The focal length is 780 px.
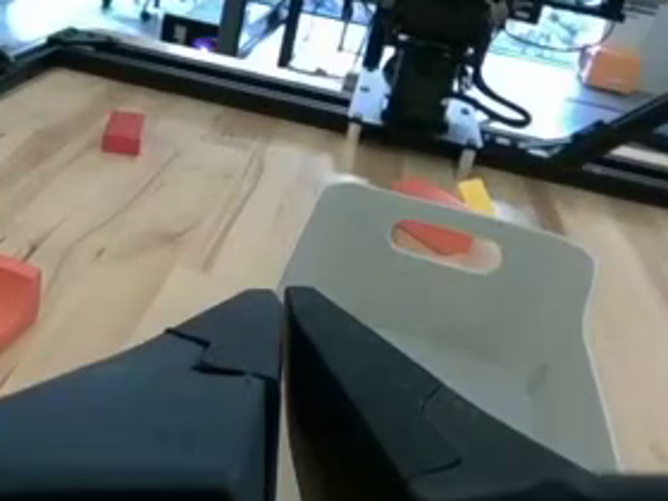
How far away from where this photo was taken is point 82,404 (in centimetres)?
6.4

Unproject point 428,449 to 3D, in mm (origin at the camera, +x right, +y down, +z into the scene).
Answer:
(7, 16, 65)

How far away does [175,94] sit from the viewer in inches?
29.54

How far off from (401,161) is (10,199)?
0.36 meters

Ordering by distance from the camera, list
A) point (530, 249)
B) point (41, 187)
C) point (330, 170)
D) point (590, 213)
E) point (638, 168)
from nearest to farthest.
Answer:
point (530, 249) < point (41, 187) < point (330, 170) < point (590, 213) < point (638, 168)

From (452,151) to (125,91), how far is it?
0.32m

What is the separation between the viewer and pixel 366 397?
7.4cm

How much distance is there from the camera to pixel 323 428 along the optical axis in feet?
0.27

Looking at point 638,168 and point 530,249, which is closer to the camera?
point 530,249

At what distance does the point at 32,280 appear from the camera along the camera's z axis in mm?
359

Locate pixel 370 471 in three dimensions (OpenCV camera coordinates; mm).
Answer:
(3, 18, 68)

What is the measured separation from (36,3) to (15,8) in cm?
16.9

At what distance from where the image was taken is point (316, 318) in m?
0.09

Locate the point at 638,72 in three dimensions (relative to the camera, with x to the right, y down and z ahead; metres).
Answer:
(1.621, -0.974, 4.422)

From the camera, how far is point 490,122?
32.00 inches

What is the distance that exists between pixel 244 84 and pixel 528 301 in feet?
1.47

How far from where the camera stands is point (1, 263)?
1.190 feet

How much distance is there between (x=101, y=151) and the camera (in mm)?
585

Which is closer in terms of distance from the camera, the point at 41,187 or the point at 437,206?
the point at 437,206

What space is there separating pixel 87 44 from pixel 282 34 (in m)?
2.31

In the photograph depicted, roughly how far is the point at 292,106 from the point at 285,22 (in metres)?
2.29

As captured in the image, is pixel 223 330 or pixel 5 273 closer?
pixel 223 330

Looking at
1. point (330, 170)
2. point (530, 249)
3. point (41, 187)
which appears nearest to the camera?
point (530, 249)
